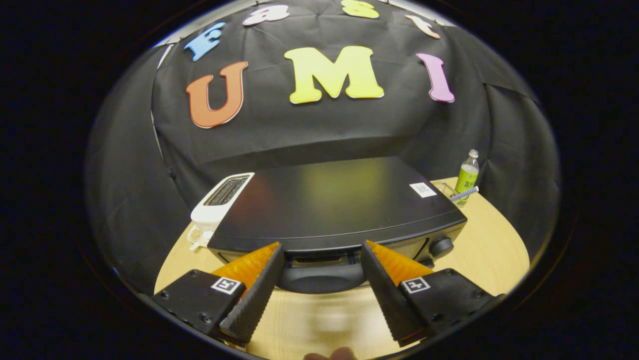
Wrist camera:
**Is the point at (453, 135) in excess of 140 cm from the lens?**
No.

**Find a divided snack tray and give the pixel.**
Not in view.

**Can the camera see the round knob right now?**
Yes.

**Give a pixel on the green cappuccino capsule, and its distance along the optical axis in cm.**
No green cappuccino capsule in view.

